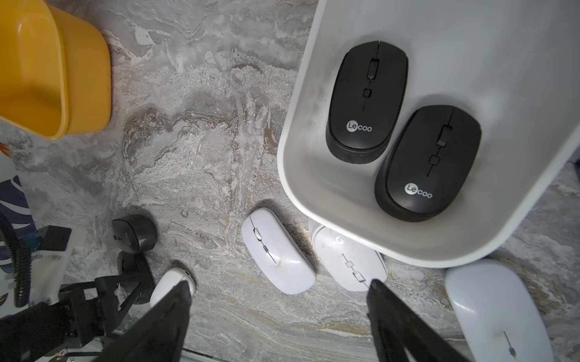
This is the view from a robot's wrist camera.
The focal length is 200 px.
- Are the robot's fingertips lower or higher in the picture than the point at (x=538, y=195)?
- lower
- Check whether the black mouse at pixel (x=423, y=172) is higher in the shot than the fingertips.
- yes
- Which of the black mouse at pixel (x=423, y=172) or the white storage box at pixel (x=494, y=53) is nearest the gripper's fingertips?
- the black mouse
